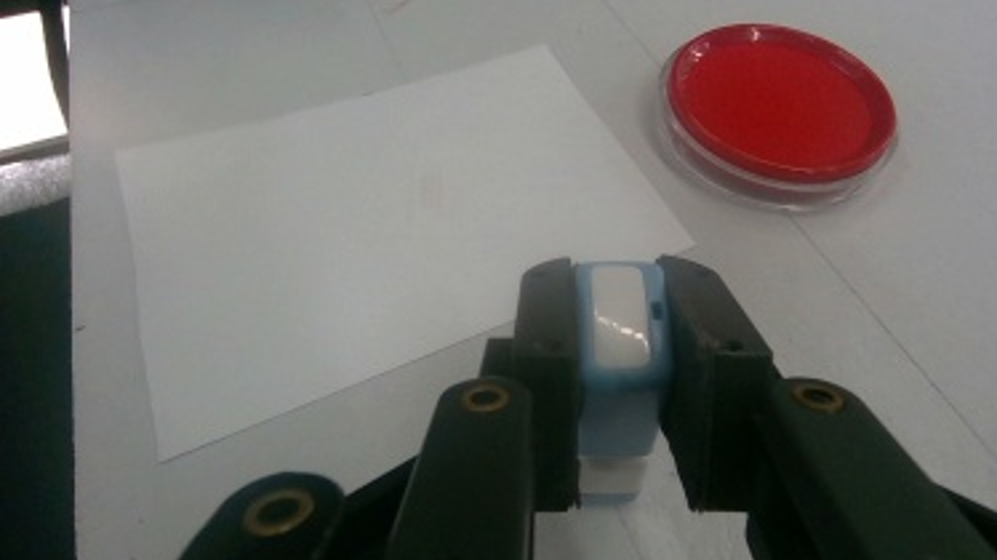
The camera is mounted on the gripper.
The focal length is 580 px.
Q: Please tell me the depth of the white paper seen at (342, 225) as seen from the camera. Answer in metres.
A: 0.172 metres
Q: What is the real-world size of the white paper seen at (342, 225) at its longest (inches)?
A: 5.9 inches
